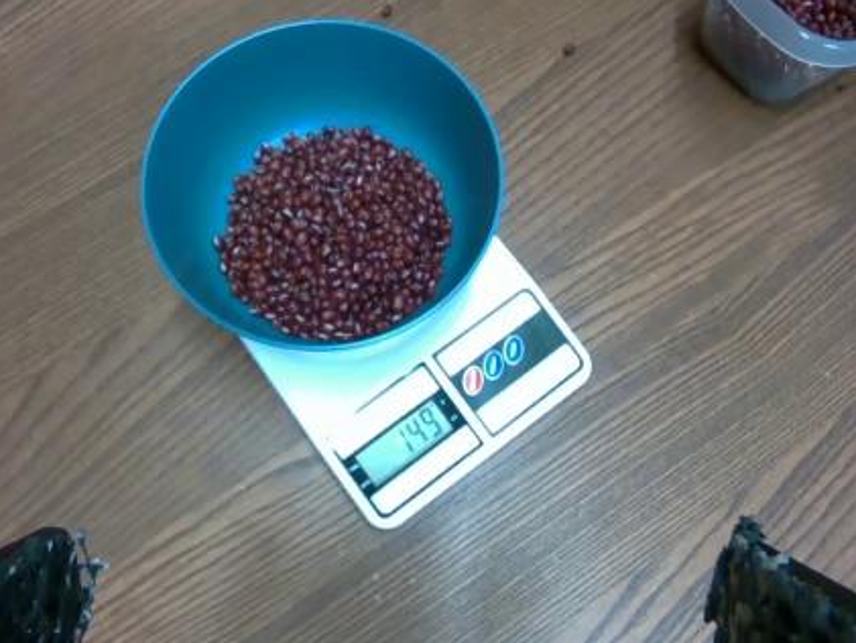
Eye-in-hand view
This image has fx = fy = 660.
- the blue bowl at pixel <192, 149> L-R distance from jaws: left: 107 mm
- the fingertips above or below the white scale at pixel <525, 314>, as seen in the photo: below
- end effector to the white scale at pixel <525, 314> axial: 269 mm
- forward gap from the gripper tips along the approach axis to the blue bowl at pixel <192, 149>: 268 mm
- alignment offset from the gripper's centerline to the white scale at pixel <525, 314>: right: 68 mm and down: 82 mm
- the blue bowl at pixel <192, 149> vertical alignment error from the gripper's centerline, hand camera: up: 10 mm
